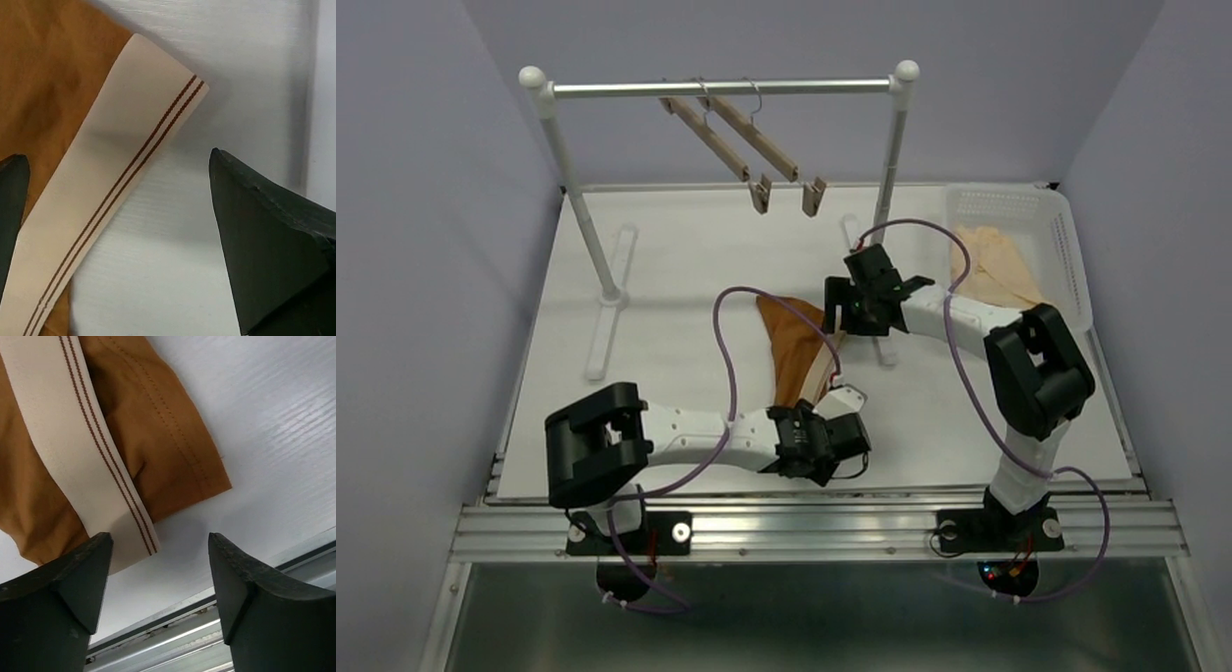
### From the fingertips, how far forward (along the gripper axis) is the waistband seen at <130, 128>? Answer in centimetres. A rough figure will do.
2

